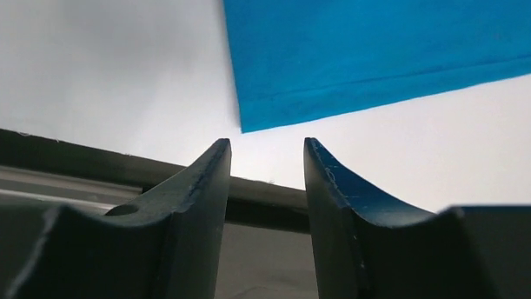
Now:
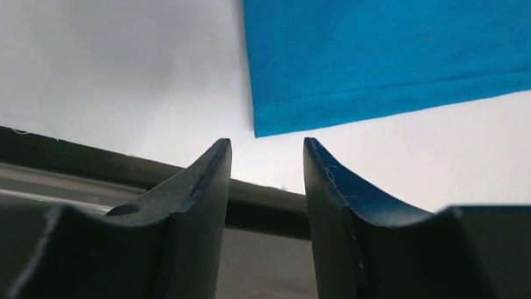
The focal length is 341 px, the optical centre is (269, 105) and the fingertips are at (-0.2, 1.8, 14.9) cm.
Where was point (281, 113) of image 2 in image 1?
[265, 109]
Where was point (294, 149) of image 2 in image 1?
[278, 143]
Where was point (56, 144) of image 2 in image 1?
[56, 146]
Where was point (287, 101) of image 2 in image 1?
[269, 98]
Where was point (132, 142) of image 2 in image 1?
[127, 142]
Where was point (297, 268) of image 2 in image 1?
[290, 260]
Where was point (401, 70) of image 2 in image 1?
[373, 66]
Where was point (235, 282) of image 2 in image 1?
[230, 277]
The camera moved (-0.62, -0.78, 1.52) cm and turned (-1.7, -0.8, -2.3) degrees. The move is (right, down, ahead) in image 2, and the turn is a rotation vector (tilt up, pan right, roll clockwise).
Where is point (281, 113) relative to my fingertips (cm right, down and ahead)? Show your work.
Same point in image 1: (265, 109)
Lens distortion: small
Without the rotation = (265, 109) rotated by (1.7, 0.8, 2.3) degrees = (270, 99)
Parallax in y = 99 − 113 = -14 px
Pixels from centre = 99 − 105 = -6 px
Depth = (focal length × move down − pixels from centre × move ahead) ÷ parallax = (341 × (-0.78) − (-6) × 1.52) ÷ (-14) = (-265.98 − (-9.12)) ÷ (-14) = -256.86 ÷ (-14) = 18.3 cm
Right of the camera = (x − centre x) × depth ÷ focal length = (281 − 269) × 18.3 ÷ 341 = 0.6 cm
Down from the camera = (y − centre y) × depth ÷ focal length = (113 − 105) × 18.3 ÷ 341 = 0.4 cm
Offset = (right, down, depth) − fingertips = (0.6, 0.4, 18.3) − (-0.2, 1.8, 14.9) = (0.8, -1.4, 3.4) cm
Is that point where the fingertips would close? no
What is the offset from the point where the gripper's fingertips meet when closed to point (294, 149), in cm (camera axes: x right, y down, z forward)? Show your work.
Same point in image 1: (278, 143)
Lens distortion: small
Without the rotation = (278, 143) rotated by (1.7, 0.8, 2.3) degrees = (281, 133)
Parallax in y = 133 − 149 = -16 px
Pixels from centre = 133 − 105 = 28 px
Depth = (focal length × move down − pixels from centre × move ahead) ÷ parallax = (341 × (-0.78) − 28 × 1.52) ÷ (-16) = (-265.98 − 42.56) ÷ (-16) = -308.54 ÷ (-16) = 19.3 cm
Right of the camera = (x − centre x) × depth ÷ focal length = (294 − 269) × 19.3 ÷ 341 = 1.4 cm
Down from the camera = (y − centre y) × depth ÷ focal length = (149 − 105) × 19.3 ÷ 341 = 2.5 cm
Offset = (right, down, depth) − fingertips = (1.4, 2.5, 19.3) − (-0.2, 1.8, 14.9) = (1.6, 0.7, 4.4) cm
Is that point where the fingertips would close? no
